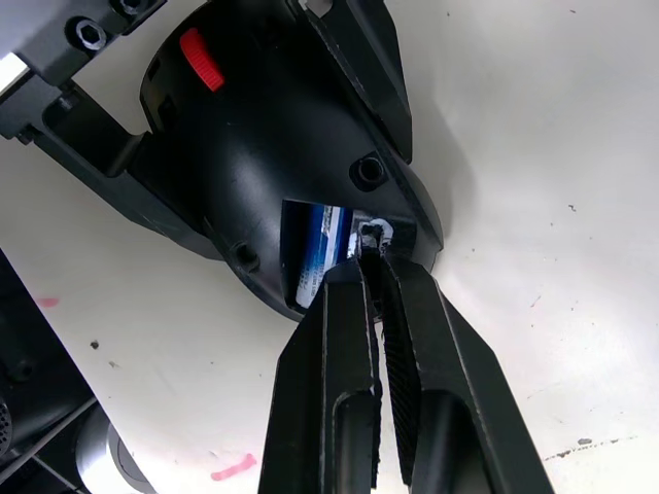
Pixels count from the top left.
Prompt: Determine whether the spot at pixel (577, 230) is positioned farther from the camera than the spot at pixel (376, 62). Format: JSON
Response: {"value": true}

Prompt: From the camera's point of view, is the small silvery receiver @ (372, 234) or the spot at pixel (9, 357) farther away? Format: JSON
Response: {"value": "spot at pixel (9, 357)"}

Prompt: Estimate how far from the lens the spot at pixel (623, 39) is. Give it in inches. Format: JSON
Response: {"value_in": 4.6}

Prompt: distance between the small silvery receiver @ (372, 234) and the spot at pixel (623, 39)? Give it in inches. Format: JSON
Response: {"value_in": 3.7}

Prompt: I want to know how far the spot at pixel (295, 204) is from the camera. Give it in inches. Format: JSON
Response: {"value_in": 4.4}

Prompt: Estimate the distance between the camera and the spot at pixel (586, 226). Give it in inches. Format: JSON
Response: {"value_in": 5.1}

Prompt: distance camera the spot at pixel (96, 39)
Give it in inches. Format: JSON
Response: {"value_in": 3.0}

